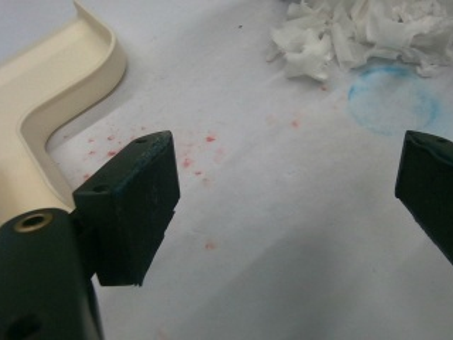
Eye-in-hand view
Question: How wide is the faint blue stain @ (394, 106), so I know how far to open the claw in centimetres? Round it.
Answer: 4

